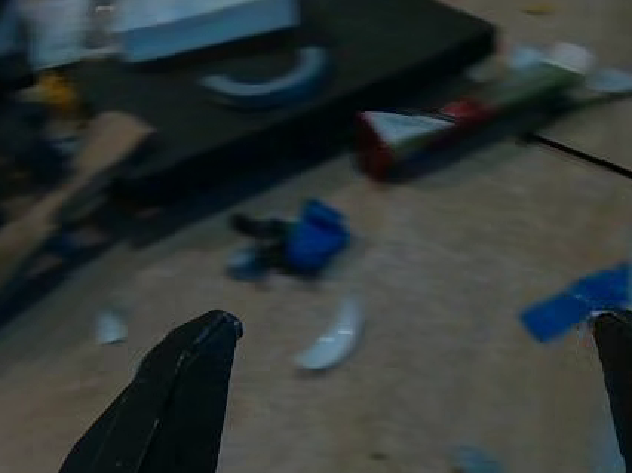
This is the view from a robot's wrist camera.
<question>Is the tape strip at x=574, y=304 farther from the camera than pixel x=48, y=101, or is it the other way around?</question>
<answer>pixel x=48, y=101</answer>
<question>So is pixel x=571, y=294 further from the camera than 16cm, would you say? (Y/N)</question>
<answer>Y</answer>
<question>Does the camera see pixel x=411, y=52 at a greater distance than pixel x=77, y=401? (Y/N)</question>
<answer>Y</answer>
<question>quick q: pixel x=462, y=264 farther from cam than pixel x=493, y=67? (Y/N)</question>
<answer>N</answer>
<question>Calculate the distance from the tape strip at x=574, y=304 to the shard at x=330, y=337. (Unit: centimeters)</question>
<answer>10.6</answer>
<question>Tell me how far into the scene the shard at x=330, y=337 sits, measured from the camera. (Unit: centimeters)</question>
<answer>25.0</answer>
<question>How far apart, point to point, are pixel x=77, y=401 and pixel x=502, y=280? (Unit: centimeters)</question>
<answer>18.6</answer>
